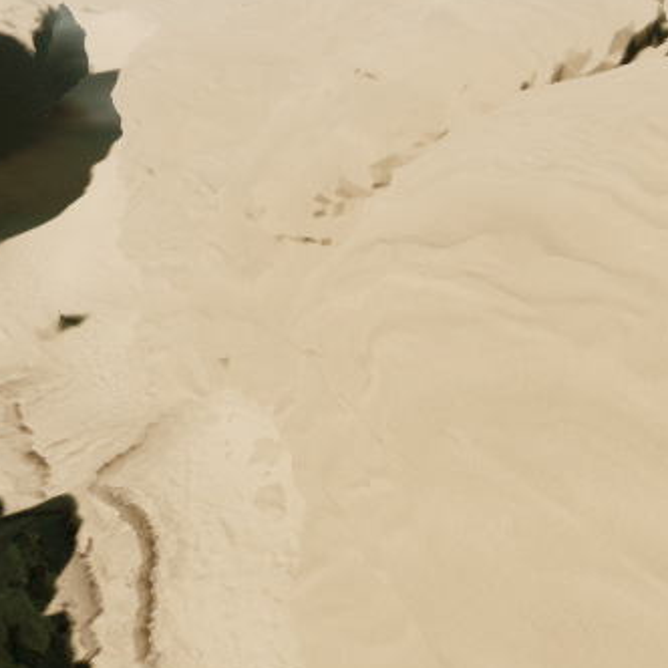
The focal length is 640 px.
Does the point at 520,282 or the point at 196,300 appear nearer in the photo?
the point at 520,282

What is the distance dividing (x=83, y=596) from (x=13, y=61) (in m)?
39.6

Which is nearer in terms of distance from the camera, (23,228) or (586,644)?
(586,644)

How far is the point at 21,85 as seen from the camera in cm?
4576

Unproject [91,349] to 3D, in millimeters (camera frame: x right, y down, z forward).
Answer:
(-9544, 362, 27868)

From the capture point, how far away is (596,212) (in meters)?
9.96

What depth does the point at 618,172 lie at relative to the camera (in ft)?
34.0

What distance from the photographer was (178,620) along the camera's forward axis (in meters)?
17.1

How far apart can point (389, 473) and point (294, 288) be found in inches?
415

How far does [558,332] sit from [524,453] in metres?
1.82

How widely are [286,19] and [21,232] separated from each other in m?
21.5

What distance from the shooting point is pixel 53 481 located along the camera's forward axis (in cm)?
2145

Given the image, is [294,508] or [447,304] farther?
[294,508]

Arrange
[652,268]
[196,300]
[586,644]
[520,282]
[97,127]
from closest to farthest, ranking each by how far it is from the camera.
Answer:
[586,644] → [652,268] → [520,282] → [196,300] → [97,127]

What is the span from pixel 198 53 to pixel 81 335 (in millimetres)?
13870

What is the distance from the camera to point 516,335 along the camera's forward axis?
9655mm

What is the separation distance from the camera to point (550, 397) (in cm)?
930

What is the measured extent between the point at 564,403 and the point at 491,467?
1.40 meters

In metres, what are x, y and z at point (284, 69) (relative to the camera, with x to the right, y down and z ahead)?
(-2.11, -11.80, 27.70)

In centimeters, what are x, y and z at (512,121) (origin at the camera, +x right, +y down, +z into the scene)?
(398, -473, 1342)

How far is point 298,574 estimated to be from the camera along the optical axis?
16.7 metres

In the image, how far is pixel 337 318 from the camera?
12.7m

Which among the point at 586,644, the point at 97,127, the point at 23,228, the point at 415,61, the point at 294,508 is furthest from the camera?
the point at 97,127
